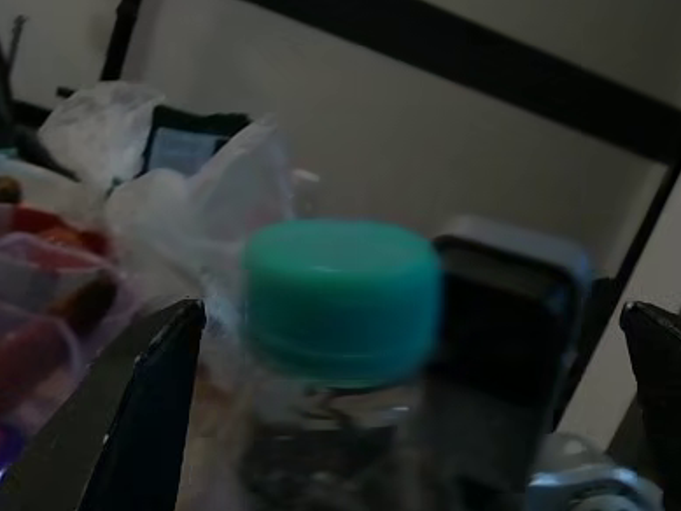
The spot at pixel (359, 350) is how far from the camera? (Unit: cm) 9.9 cm.
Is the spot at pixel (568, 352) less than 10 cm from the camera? No.
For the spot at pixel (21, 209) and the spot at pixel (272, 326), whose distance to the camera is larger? The spot at pixel (21, 209).
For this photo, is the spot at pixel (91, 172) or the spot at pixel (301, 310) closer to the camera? The spot at pixel (301, 310).
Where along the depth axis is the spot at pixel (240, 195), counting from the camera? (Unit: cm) 57.2 cm.
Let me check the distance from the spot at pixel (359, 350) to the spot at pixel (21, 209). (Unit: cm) 61.7 cm.
